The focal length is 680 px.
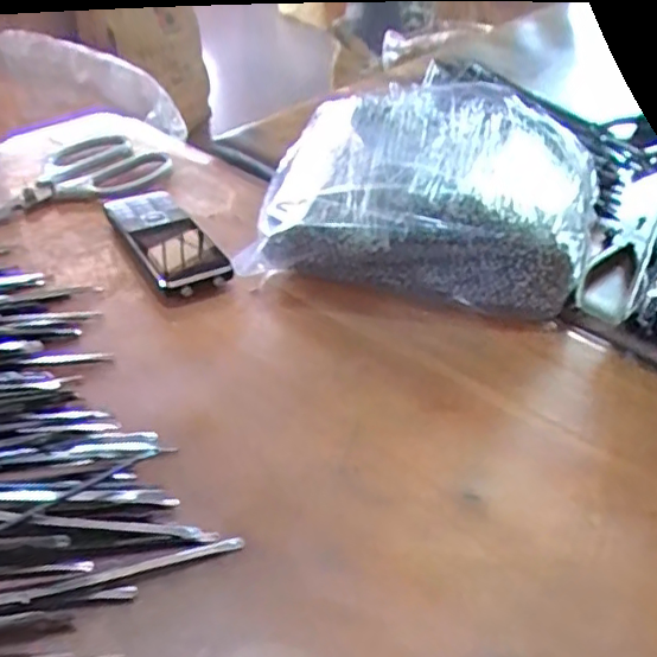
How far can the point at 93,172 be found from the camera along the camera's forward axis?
56.3cm

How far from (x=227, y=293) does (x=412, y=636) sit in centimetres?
25.5

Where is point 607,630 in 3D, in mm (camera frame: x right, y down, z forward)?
(119, 129, 291)

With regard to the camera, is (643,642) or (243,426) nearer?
(643,642)

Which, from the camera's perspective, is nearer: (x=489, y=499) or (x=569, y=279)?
(x=489, y=499)

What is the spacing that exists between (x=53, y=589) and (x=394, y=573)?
14.5 cm

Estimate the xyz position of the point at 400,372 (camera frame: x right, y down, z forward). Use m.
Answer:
(0.043, 0.027, 0.411)

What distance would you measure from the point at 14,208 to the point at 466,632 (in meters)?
0.426

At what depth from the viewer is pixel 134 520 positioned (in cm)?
31.3

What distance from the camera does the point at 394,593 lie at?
0.974 ft

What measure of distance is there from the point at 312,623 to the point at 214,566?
0.052 metres

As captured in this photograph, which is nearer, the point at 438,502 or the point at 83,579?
the point at 83,579

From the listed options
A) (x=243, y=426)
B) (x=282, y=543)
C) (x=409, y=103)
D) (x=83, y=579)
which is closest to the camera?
(x=83, y=579)

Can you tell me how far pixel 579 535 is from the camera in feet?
1.076

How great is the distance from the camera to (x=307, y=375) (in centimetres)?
39.9

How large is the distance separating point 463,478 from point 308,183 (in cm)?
27.8

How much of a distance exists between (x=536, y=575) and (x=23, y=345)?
0.301m

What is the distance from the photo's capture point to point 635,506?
1.123 ft

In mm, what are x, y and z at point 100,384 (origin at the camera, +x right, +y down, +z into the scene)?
(-128, 32, 383)

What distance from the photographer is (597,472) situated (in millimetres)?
358

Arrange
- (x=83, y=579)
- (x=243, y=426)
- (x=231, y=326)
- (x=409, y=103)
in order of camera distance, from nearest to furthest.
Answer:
(x=83, y=579) → (x=243, y=426) → (x=231, y=326) → (x=409, y=103)

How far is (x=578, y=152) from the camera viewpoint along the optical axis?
1.768ft

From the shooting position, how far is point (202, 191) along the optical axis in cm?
58.5
